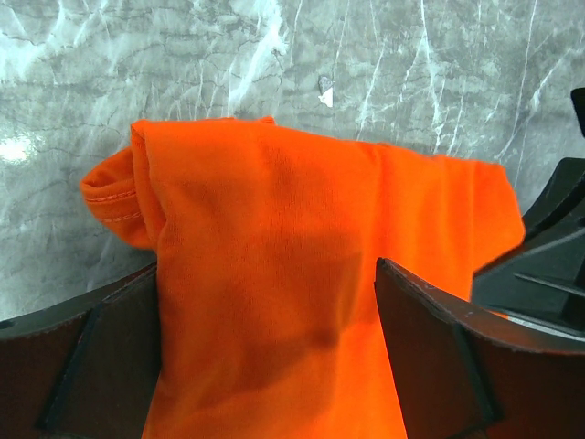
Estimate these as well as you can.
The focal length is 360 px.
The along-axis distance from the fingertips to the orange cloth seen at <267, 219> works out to 7 millimeters.
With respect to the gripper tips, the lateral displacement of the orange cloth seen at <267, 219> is 3 millimeters left.
